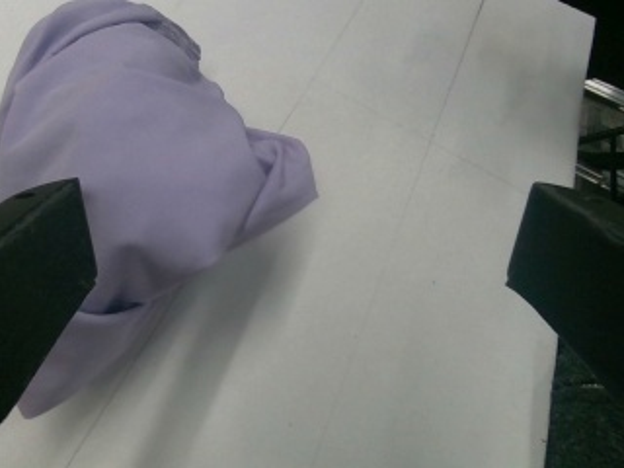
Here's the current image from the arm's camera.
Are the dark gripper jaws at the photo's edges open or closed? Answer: open
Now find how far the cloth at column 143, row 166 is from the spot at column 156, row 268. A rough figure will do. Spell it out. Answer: Three centimetres
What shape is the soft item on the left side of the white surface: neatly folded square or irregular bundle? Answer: irregular bundle
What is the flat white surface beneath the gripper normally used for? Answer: placing things on
